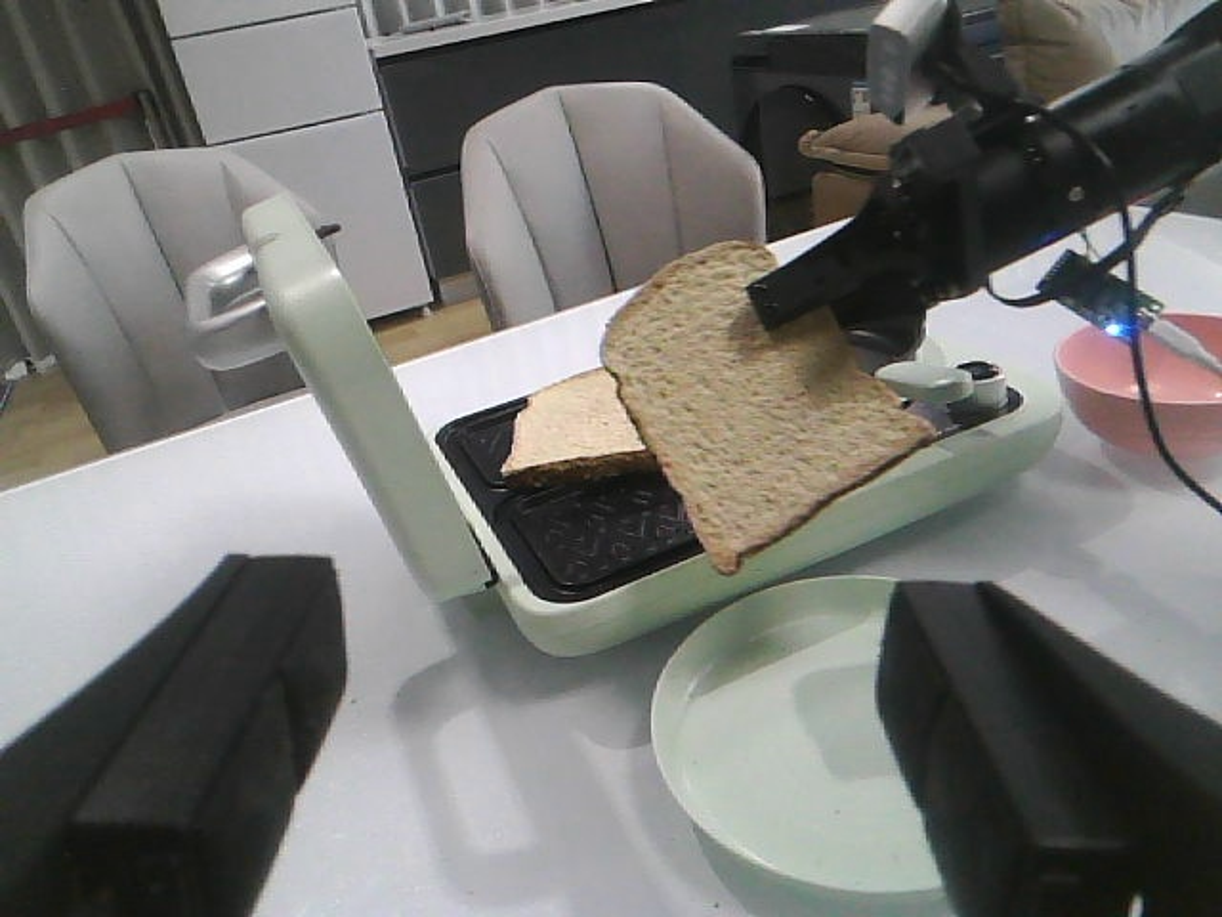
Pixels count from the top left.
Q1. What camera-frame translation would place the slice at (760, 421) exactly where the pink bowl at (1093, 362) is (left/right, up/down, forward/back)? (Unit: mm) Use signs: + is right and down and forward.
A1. (253, -38, 221)

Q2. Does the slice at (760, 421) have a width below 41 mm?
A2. no

